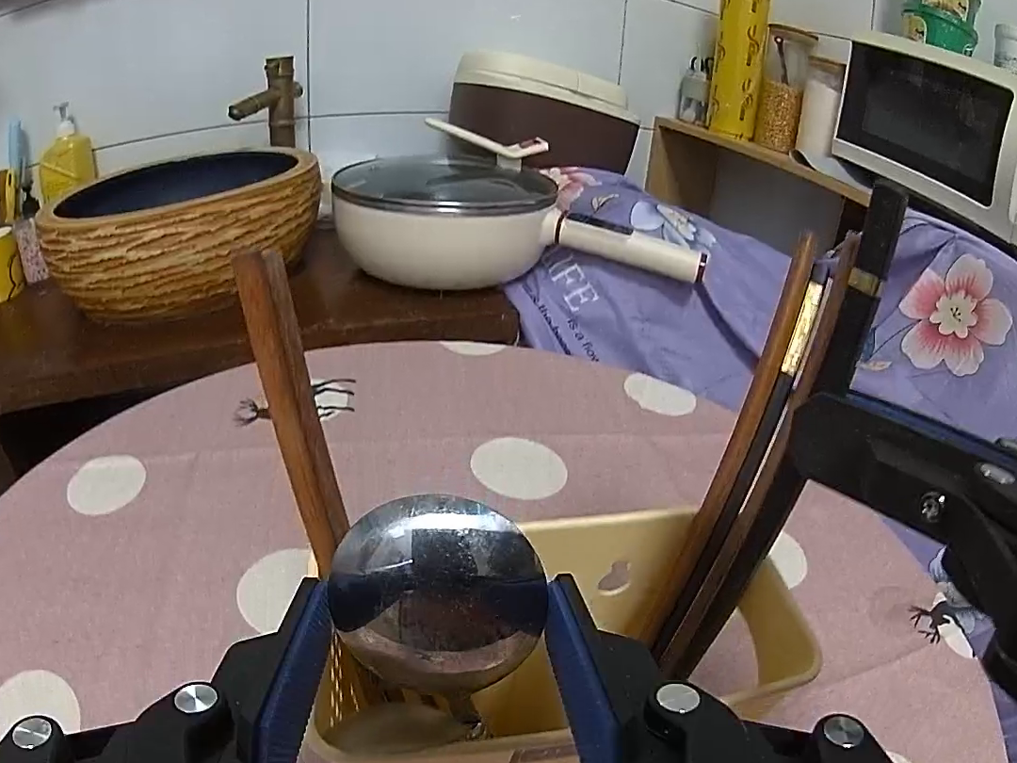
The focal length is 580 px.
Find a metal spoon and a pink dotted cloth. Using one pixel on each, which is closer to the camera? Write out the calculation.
Metal spoon: pixel (433, 586), depth ~ 11.4 cm
Pink dotted cloth: pixel (104, 586), depth ~ 32.6 cm
Comparison: 11.4 < 32.6
Closer to the camera: metal spoon
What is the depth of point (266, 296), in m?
0.13
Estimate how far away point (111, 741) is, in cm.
7.0
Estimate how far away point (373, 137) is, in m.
0.92
